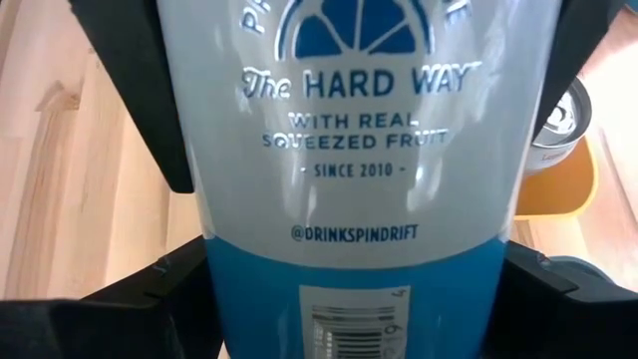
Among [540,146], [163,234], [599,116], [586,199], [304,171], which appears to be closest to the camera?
[304,171]

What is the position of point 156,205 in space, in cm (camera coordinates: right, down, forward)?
(-13.8, 2.4, 27.4)

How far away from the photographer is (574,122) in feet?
0.566

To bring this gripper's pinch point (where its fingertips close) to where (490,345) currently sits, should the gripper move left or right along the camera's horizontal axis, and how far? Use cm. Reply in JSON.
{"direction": "right", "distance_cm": 3.2}

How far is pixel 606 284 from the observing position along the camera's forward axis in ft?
0.203

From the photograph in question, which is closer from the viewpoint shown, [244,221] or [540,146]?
[244,221]

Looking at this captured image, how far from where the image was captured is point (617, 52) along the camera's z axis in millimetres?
335

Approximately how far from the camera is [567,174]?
0.708 feet

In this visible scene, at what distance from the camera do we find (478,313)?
0.210 ft

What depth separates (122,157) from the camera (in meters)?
0.286

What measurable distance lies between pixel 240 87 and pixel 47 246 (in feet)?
1.007

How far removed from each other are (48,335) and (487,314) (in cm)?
7.4

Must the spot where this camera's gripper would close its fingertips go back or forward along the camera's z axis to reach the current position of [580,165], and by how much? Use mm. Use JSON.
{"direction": "forward", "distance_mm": 102}

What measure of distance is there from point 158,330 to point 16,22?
1.389 ft

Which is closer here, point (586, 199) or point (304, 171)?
point (304, 171)

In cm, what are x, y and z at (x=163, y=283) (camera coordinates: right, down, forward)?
(-3.0, 2.0, 6.2)

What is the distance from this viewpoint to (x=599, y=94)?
319mm

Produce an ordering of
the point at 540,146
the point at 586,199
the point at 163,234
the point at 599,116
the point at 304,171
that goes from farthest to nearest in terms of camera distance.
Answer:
the point at 599,116 → the point at 163,234 → the point at 586,199 → the point at 540,146 → the point at 304,171

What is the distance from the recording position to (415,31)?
0.041 m

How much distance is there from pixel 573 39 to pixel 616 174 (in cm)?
33.1

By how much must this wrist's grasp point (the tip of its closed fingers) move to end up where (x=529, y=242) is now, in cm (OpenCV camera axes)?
(17.0, 3.7, 16.4)

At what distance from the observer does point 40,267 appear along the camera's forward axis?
0.256 meters

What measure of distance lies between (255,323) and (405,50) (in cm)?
5.6

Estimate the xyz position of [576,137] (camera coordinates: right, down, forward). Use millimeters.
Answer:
(137, -22, 169)

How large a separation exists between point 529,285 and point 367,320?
0.036 m

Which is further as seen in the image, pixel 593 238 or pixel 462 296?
pixel 593 238

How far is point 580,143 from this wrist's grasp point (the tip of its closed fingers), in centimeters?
19.9
